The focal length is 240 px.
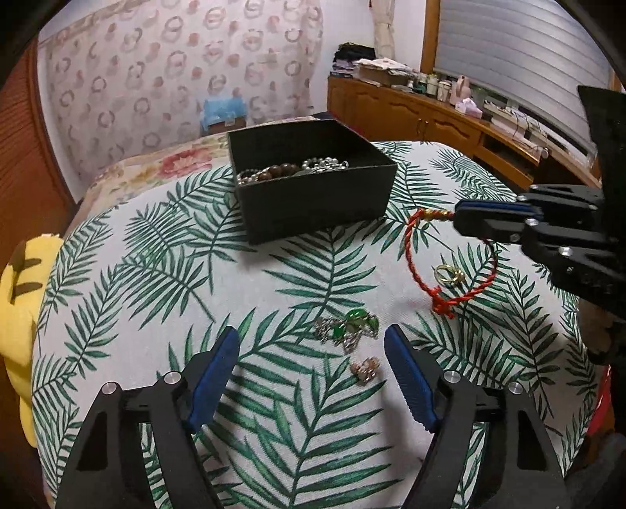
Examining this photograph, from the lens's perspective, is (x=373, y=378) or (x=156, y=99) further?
(x=156, y=99)

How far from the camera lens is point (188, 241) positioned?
0.630ft

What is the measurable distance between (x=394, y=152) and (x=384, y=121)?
1488 millimetres

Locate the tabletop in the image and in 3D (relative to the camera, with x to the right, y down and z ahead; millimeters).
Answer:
(274, 282), at (-27, 11, 168)

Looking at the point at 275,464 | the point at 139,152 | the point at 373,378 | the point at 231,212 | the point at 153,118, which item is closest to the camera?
the point at 275,464

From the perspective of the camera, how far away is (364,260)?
7.24 inches

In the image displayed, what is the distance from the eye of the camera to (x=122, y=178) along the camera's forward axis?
81.9 cm

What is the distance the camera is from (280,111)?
70.38 inches

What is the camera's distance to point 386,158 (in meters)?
0.184

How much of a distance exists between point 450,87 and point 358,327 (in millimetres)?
1834

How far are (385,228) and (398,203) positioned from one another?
4.8 cm

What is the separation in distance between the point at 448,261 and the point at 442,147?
316mm

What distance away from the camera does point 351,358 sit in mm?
134

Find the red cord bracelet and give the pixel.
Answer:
(421, 274)

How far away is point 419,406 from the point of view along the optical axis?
0.227ft

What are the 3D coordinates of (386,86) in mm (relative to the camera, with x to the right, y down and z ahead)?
(530, -1280, 1302)

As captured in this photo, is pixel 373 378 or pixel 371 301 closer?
pixel 373 378

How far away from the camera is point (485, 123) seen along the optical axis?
3.016 feet

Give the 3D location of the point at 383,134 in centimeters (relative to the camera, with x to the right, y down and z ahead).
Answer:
(52.3, -96.5, 152.4)
